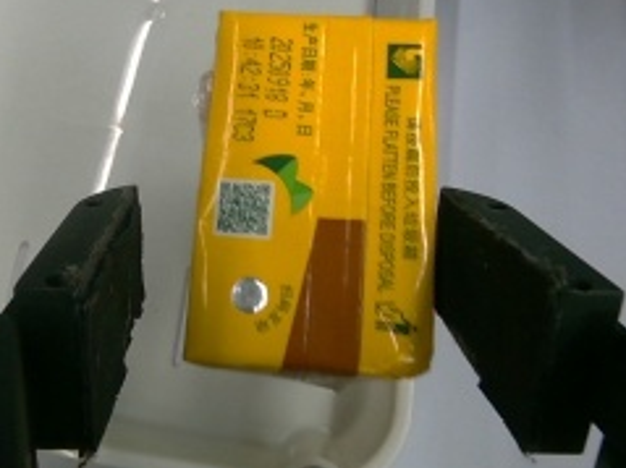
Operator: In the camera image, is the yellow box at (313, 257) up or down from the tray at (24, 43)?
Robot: down
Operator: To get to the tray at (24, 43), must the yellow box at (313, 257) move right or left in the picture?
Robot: left
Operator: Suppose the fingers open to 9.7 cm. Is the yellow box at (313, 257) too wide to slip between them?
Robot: no
